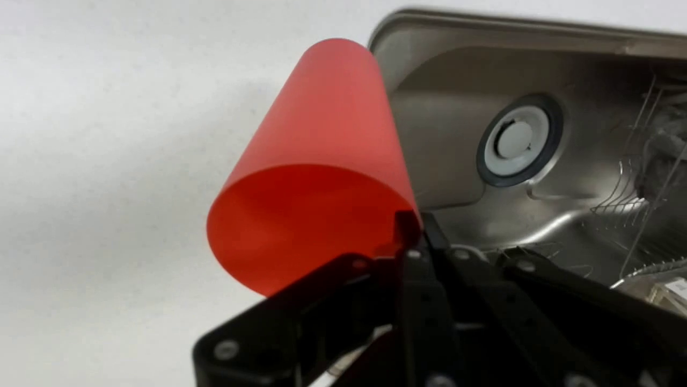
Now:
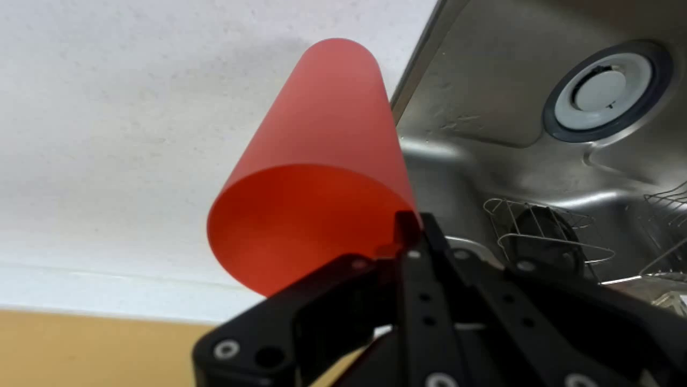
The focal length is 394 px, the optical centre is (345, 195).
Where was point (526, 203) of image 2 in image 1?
[498, 249]
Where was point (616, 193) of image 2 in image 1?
[569, 215]
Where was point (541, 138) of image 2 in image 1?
[485, 190]
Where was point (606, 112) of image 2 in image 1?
[527, 154]
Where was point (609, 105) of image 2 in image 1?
[528, 147]
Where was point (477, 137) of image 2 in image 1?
[433, 207]
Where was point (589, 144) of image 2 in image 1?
[527, 182]
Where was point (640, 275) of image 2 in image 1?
[621, 279]
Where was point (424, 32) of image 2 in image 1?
hidden
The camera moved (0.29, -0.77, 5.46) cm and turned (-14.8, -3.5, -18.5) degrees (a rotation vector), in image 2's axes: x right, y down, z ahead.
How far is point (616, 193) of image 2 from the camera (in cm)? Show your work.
In image 1: (569, 215)
Lens distortion: small
Without the rotation = (569, 215) rotated by (14.8, 3.5, 18.5) degrees = (599, 190)
Parallax in x = 599 - 616 = -17 px
Pixels from centre = 599 - 345 = 254 px
Depth = (focal length * move right - pixels from centre * move ahead) / parallax = (394 * 0.29 - 254 * 5.46) / (-17) = (114.26 - 1386.84) / (-17) = -1272.58 / (-17) = 74.9 cm
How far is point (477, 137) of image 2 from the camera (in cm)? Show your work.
In image 1: (433, 207)
Lens distortion: small
Without the rotation = (433, 207) rotated by (14.8, 3.5, 18.5) degrees = (468, 137)
Parallax in x = 468 - 477 = -9 px, too small to triangulate
Depth by eye ≈ 65.3 cm
